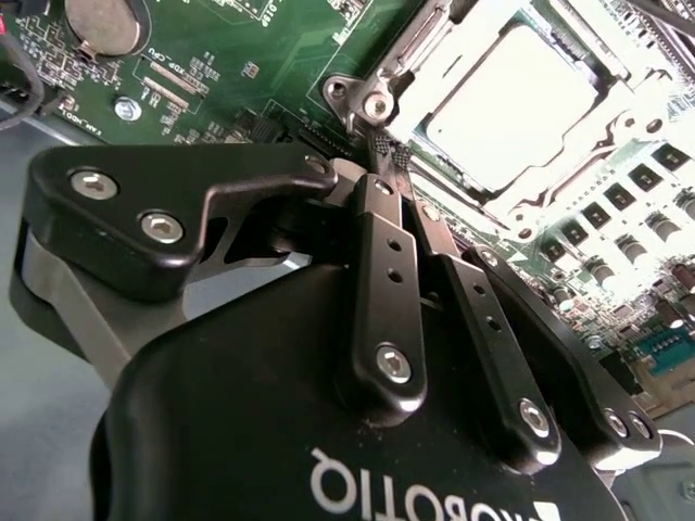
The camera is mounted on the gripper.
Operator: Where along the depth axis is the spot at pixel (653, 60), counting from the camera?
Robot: Around 13.3 cm.
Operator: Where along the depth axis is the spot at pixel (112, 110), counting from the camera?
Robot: Around 14.2 cm.
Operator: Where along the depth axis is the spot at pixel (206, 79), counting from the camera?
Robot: Around 13.6 cm.
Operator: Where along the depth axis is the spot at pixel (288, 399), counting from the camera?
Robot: Around 6.5 cm.
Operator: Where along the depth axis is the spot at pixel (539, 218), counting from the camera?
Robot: Around 16.9 cm.
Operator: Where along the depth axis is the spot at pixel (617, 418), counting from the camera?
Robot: Around 9.3 cm.
